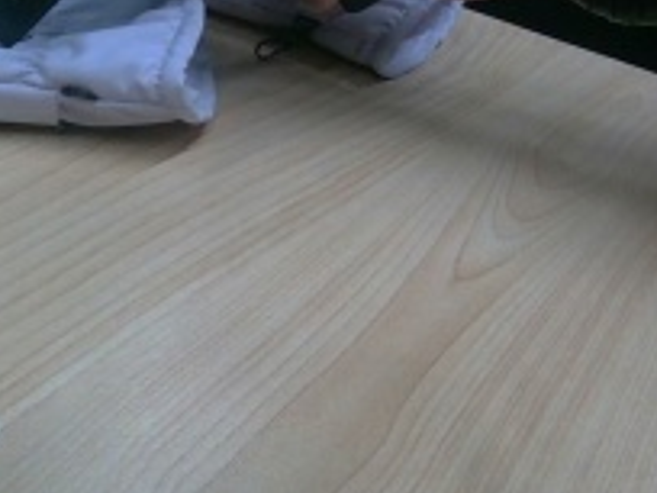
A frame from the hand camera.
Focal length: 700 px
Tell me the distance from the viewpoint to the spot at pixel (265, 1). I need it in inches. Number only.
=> 13.1
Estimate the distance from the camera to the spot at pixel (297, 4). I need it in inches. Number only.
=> 12.9
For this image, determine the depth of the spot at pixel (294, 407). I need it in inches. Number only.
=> 6.4
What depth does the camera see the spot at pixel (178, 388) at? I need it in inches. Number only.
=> 6.3
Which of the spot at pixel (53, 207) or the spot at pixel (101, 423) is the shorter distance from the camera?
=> spot at pixel (101, 423)
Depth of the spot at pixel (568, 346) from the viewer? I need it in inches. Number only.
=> 7.9
